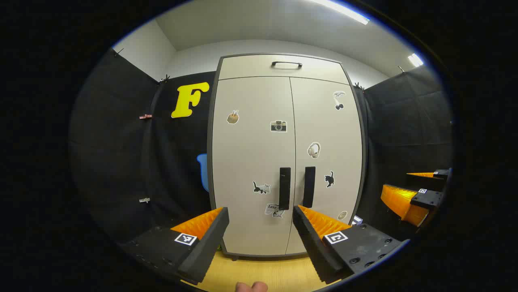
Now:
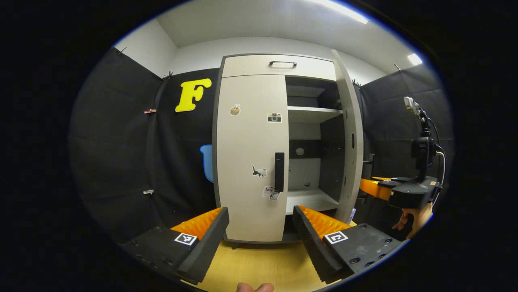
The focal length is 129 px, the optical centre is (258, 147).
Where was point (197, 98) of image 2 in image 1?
[194, 103]
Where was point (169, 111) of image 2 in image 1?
[165, 117]
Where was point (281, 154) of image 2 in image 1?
[287, 169]
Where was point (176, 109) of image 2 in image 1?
[172, 115]
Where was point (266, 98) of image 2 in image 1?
[268, 103]
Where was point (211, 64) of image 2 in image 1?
[210, 67]
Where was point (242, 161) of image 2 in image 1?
[241, 175]
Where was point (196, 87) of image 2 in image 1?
[193, 92]
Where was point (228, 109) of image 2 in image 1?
[225, 116]
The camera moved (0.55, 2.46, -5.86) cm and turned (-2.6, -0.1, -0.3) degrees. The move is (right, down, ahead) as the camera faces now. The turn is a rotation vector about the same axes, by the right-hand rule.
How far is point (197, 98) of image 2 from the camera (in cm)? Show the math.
In image 1: (194, 103)
Lens distortion: too large to triangulate
Depth ≈ 84.2 cm
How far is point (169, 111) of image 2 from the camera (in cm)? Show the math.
In image 1: (165, 117)
Lens distortion: too large to triangulate
Depth ≈ 83.0 cm
